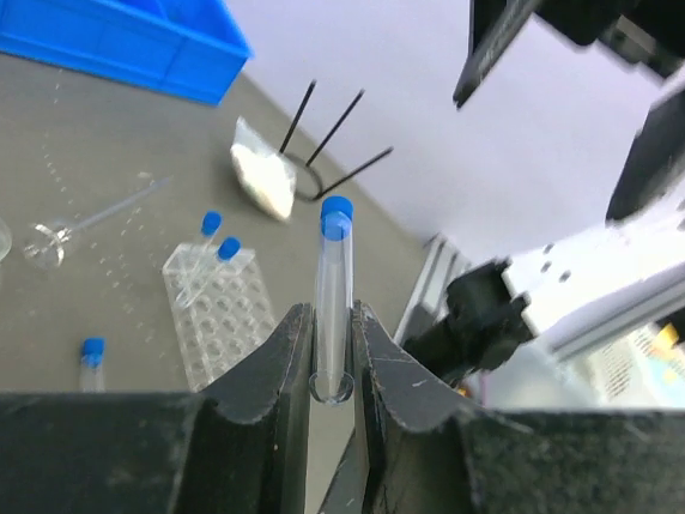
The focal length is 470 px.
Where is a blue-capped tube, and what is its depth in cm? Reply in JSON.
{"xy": [331, 382], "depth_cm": 12.3}
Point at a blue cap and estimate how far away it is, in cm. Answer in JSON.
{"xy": [211, 221], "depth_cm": 35.0}
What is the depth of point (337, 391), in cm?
12.2
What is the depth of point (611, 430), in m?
0.032
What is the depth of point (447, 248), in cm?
79.2
